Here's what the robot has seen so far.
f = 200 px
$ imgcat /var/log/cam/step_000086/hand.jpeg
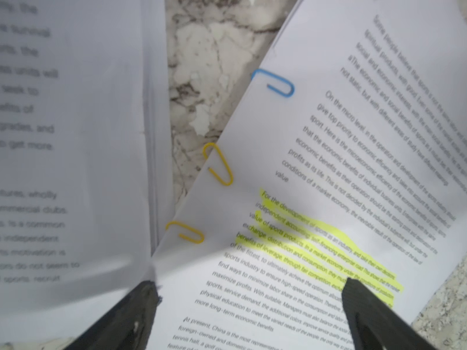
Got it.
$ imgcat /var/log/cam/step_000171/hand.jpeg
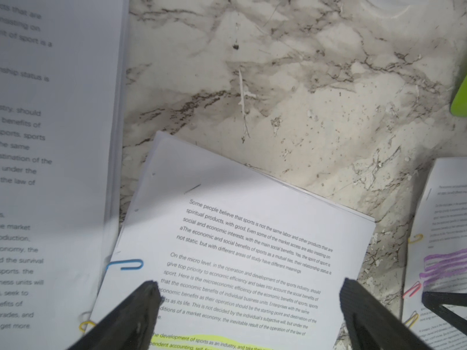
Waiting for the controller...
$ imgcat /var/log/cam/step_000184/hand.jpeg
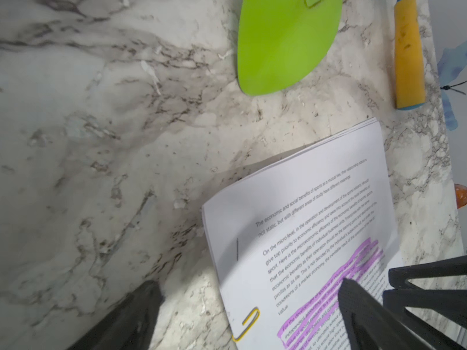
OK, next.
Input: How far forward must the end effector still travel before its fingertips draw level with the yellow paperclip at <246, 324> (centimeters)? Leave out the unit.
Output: 1.0
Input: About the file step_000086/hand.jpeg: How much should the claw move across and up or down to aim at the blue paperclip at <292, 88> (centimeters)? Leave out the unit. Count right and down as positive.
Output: [2.3, -8.1]
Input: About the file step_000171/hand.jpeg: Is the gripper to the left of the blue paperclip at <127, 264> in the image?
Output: No.
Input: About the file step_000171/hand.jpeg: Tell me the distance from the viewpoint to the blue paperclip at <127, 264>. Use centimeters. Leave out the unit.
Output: 13.4
